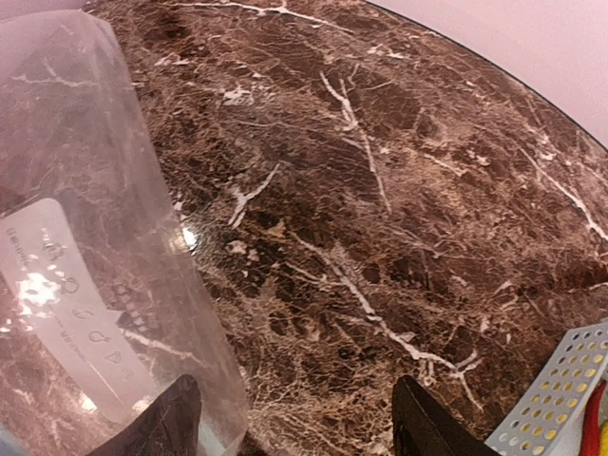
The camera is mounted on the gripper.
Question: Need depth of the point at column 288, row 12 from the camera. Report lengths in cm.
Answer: 35.8 cm

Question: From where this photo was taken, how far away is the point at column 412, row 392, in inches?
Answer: 3.1 in

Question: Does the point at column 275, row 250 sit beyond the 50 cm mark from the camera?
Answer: No

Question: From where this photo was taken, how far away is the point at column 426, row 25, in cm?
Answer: 37.2 cm

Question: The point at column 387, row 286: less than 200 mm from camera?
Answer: No

